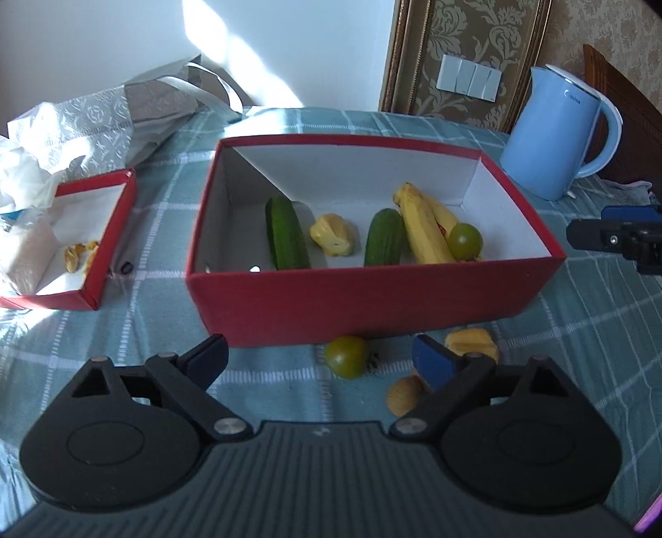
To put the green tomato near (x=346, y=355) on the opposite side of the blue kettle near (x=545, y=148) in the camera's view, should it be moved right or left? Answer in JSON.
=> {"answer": "right"}
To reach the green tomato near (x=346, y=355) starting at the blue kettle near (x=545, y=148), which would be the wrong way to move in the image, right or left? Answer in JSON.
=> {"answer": "right"}
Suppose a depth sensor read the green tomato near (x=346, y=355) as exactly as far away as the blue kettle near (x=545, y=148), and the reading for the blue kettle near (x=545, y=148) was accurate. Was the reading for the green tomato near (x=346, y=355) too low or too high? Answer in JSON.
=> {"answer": "too high"}
